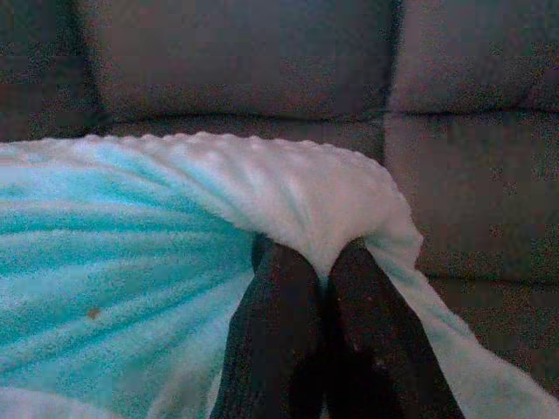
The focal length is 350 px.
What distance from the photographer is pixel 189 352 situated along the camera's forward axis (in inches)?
3.51

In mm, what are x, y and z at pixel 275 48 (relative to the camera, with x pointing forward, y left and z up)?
(533, 8, 237)

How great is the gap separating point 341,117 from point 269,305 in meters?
0.55

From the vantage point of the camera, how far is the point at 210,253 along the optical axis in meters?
0.10

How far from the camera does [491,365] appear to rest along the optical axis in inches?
3.84

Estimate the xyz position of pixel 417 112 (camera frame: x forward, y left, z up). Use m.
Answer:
(0.560, -0.215, 0.148)

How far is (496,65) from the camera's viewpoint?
1.629 ft

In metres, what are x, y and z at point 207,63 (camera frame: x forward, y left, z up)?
(0.556, 0.115, 0.224)

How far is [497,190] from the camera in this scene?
539mm

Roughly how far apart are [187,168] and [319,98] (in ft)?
1.64

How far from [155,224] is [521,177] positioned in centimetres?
58.9

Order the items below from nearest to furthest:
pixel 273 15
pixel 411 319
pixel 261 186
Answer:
pixel 411 319 → pixel 261 186 → pixel 273 15

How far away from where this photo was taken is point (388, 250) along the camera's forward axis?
4.50 inches

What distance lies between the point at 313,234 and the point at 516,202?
0.57 metres

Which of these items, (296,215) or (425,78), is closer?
(296,215)

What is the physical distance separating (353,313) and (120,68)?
648 millimetres

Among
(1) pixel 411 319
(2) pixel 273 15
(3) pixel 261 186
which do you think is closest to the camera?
(1) pixel 411 319

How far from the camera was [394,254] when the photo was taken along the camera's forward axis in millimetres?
117

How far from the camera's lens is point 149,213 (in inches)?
3.87

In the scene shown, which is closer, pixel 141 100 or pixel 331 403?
pixel 331 403

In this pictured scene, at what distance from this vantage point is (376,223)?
99mm

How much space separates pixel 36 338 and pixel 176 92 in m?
0.57

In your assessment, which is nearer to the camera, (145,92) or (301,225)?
(301,225)
